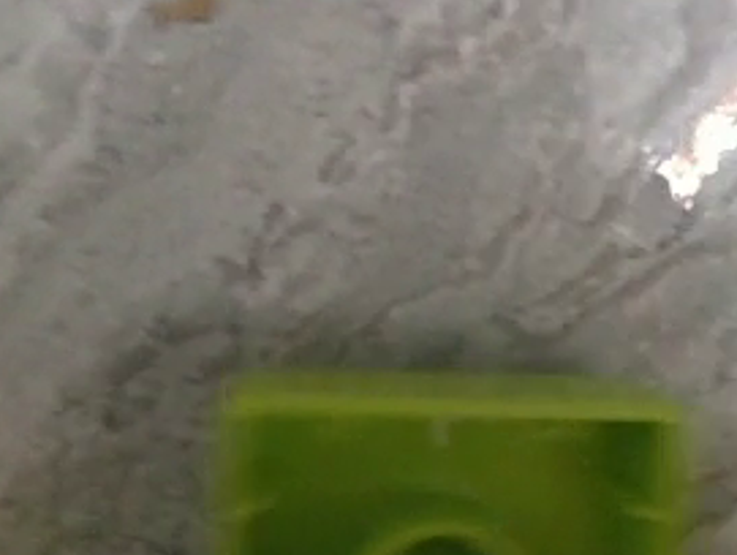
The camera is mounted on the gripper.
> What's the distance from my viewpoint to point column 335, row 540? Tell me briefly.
Approximately 7.6 cm.
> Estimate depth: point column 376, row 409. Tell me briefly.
Somewhere near 7.0 cm.
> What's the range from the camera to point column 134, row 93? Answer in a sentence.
That's 7.5 cm.
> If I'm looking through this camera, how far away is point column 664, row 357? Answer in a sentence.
Its depth is about 8.6 cm.
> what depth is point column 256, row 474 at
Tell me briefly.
Approximately 7.4 cm.
